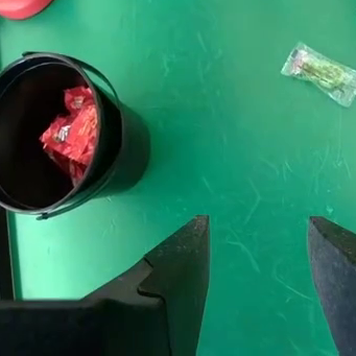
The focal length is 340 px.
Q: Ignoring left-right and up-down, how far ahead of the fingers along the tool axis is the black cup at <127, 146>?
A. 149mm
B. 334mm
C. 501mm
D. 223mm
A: D
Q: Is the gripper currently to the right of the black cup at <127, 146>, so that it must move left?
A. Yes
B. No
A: A
